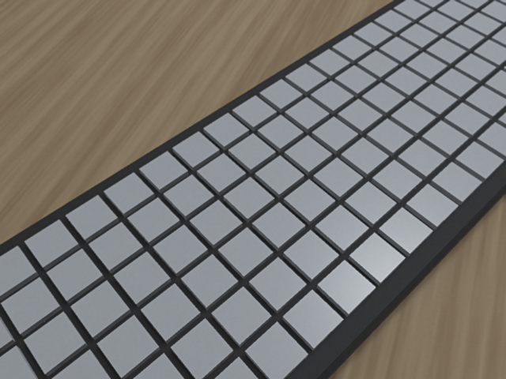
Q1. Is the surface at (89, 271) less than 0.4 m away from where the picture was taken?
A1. yes

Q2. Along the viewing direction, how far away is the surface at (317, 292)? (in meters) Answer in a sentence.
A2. The z-distance from the camera to the surface at (317, 292) is 0.183 m.

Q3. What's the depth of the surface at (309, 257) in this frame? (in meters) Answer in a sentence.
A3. The surface at (309, 257) has a depth from the camera of 0.188 m.

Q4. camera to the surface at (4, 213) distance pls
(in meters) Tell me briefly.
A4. The surface at (4, 213) sits 0.220 m from the camera.

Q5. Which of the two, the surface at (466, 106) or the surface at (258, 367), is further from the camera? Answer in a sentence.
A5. Between the surface at (466, 106) and the surface at (258, 367), the object deeper in the scene is the surface at (466, 106).

